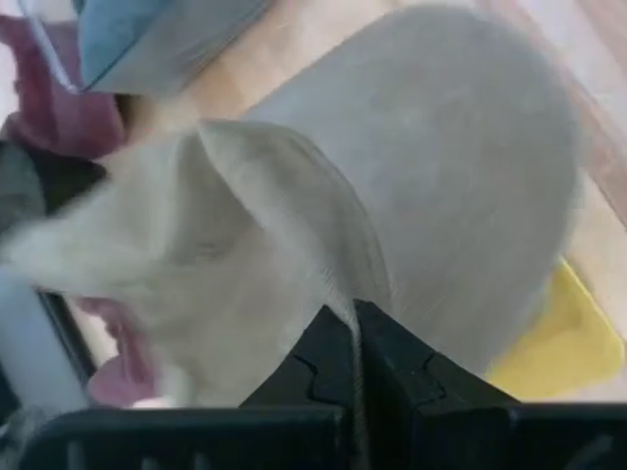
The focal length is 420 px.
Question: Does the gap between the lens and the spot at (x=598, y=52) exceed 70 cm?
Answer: no

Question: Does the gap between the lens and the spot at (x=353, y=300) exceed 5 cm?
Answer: yes

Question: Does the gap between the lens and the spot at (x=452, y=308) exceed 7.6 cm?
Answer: yes

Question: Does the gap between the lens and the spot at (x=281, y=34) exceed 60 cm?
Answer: no

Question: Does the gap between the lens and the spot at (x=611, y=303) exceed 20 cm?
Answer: yes

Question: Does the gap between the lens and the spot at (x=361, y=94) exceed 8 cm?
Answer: yes

